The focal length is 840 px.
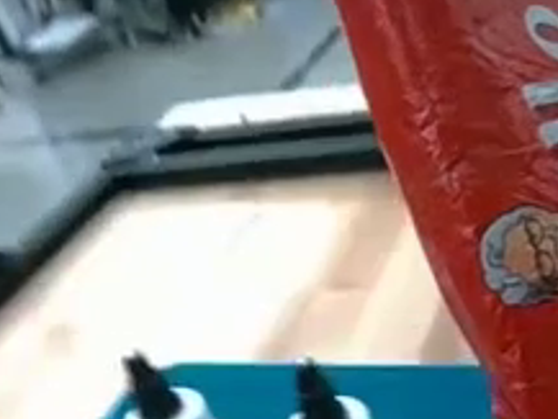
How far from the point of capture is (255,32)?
4.217 metres

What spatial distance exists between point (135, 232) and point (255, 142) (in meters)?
0.127

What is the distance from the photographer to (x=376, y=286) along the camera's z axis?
19.51 inches

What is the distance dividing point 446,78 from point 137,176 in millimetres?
641

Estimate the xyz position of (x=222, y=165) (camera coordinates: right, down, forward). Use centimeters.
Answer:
(-4.0, -3.3, 68.8)

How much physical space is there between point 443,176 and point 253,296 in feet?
1.440

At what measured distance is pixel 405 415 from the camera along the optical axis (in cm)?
31.8

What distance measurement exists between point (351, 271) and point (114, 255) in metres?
0.196

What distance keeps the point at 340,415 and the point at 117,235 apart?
437 millimetres

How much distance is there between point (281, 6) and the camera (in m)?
4.496

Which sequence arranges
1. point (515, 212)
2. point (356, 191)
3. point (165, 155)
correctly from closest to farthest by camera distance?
point (515, 212), point (356, 191), point (165, 155)

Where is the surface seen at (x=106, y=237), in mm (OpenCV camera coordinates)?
(-123, 23, 665)

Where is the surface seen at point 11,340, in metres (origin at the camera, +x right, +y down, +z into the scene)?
(-0.166, 0.085, 0.573)

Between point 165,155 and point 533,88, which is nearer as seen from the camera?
point 533,88

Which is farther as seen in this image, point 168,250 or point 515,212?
point 168,250

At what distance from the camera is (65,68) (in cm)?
455.0

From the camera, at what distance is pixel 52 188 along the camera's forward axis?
3231mm

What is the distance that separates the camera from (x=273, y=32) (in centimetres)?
414.0

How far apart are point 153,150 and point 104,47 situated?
4.082 metres

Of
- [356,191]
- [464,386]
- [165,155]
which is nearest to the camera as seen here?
[464,386]

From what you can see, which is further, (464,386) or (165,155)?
(165,155)

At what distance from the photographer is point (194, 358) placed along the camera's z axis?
49.0 centimetres

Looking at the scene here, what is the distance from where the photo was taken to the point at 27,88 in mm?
4410
